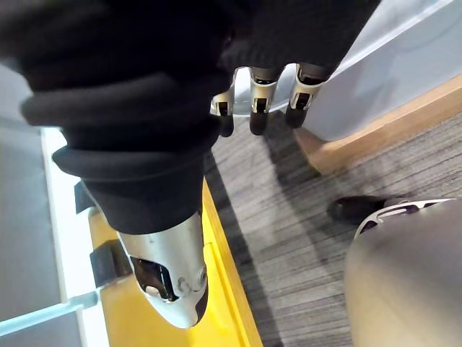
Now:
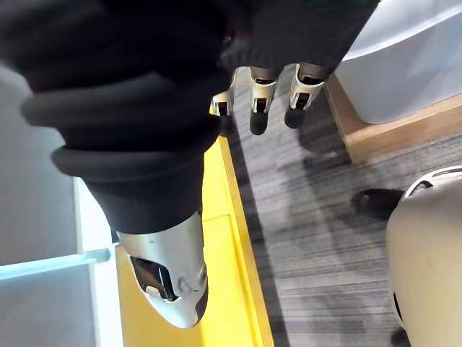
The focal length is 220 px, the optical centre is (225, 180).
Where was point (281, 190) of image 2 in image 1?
[261, 208]
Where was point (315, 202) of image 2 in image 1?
[295, 216]
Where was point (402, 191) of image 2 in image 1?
[373, 197]
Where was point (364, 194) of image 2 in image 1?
[338, 203]
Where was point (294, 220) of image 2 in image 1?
[278, 237]
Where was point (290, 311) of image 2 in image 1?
[287, 331]
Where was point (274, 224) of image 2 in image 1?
[259, 243]
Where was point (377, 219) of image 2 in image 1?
[354, 226]
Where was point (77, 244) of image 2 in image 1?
[60, 293]
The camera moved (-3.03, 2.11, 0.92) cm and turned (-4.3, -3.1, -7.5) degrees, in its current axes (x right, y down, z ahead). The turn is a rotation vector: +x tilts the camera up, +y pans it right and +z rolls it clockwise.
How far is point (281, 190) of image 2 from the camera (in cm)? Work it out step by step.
In image 1: (261, 208)
Lens distortion: small
Corrected for the turn = (261, 208) rotated by (4.3, 3.1, 7.5) degrees = (270, 197)
Shift in x = 270 - 281 = -11 px
Pixels from centre = 270 - 225 = 45 px
Depth = (focal length * move right - pixels from centre * move ahead) / shift = (220 * (-3.03) - 45 * 0.92) / (-11) = (-666.6 - 41.4) / (-11) = -708 / (-11) = 64.4 cm
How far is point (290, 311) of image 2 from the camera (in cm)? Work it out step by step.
In image 1: (287, 331)
Lens distortion: small
Corrected for the turn = (287, 331) rotated by (4.3, 3.1, 7.5) degrees = (278, 317)
Shift in x = 278 - 290 = -12 px
Pixels from centre = 278 - 225 = 53 px
Depth = (focal length * move right - pixels from centre * move ahead) / shift = (220 * (-3.03) - 53 * 0.92) / (-12) = (-666.6 - 48.76) / (-12) = -715.36 / (-12) = 59.6 cm
